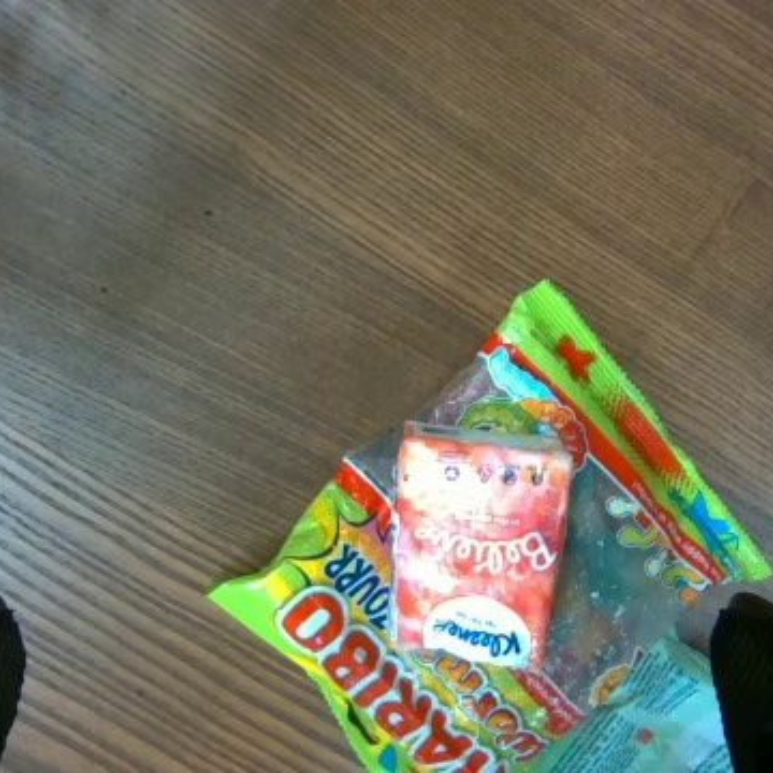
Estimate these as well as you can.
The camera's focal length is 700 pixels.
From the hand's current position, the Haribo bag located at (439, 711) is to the right.
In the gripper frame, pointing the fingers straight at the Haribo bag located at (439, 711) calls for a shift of 1.0 in to the right and 5.6 in down.
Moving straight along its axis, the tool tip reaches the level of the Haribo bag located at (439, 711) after 4.0 in.
